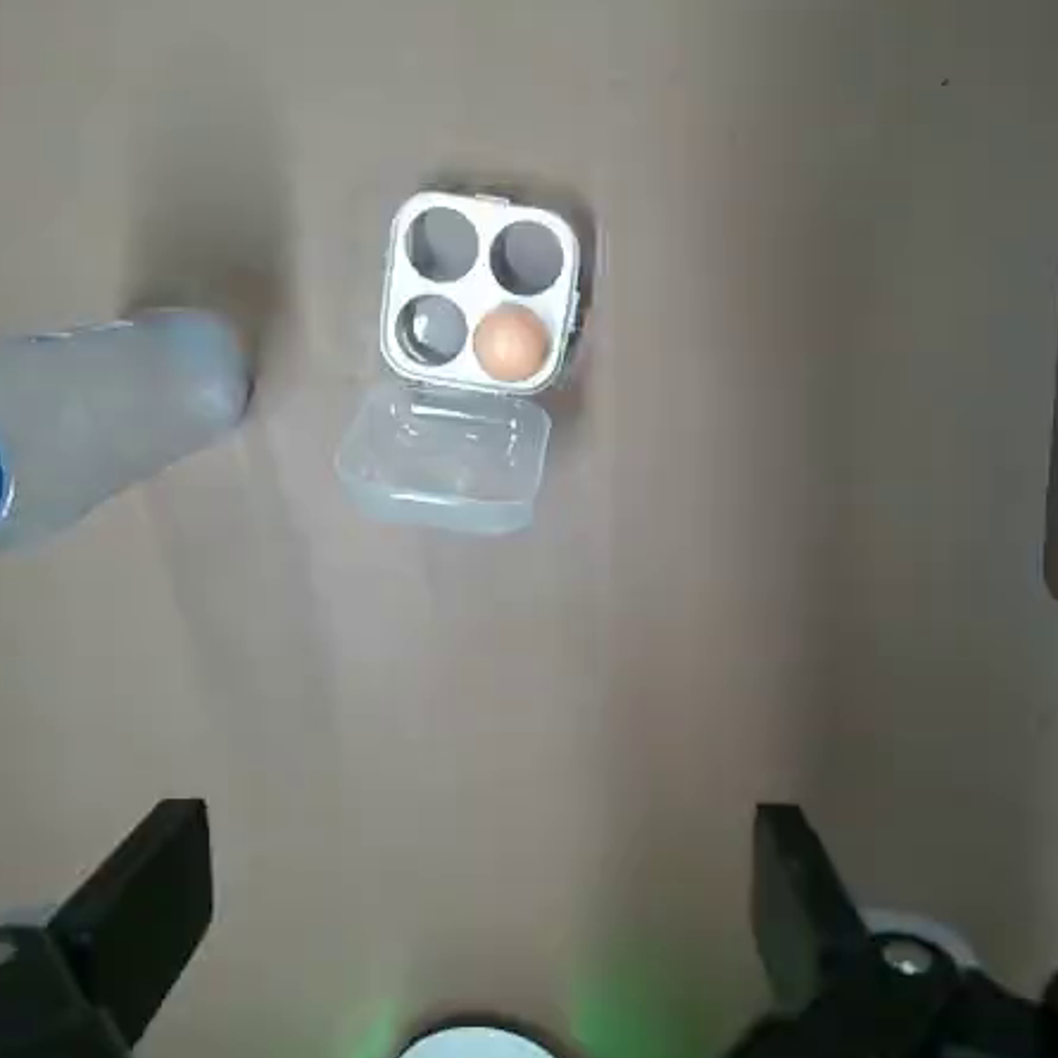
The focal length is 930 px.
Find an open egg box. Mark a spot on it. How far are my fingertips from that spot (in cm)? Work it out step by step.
Where the fingertips would meet: pixel (487, 816), depth ≈ 15.6 cm
Open egg box: pixel (481, 291), depth ≈ 50.5 cm
Forward = object depth - fingertip depth = 50.5 - 15.6 = 34.9 cm
Right of the fingertips ≈ -2.2 cm
Down from the fingertips ≈ -17.4 cm
Distance = √(forward² + right² + down²) = √(34.9² + (-2.2)² + (-17.4)²) = 39.1 cm
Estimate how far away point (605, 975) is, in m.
0.665
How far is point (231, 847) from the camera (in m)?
0.653
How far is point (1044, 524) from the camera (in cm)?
56.0
